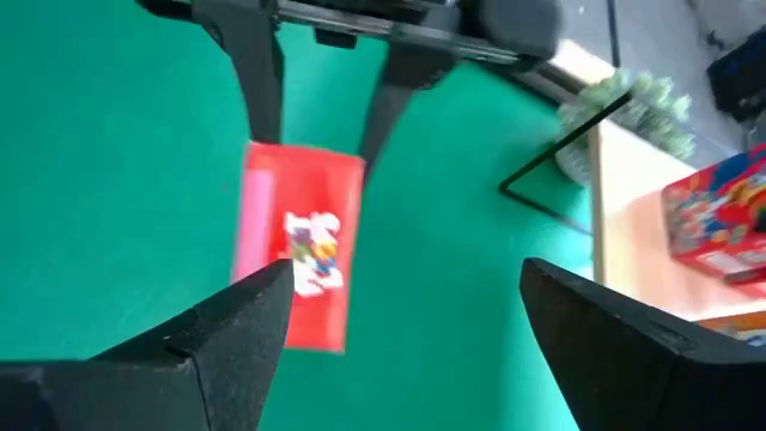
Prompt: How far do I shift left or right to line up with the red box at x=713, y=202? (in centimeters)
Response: 24.1 cm right

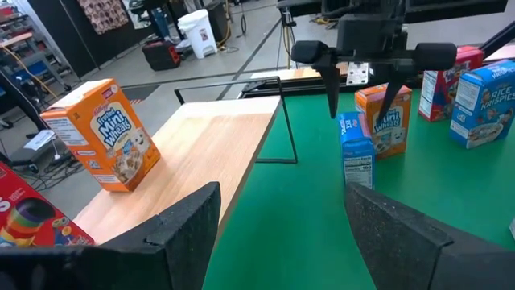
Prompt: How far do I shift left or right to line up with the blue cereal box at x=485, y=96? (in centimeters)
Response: 31.5 cm right

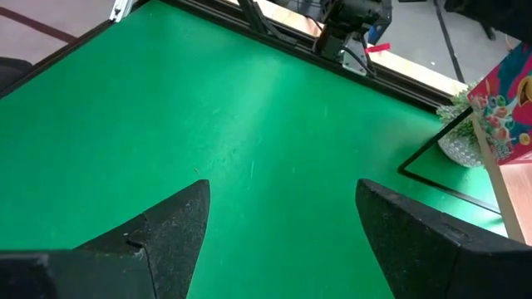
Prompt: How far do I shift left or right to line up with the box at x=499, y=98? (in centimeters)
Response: 20.2 cm right

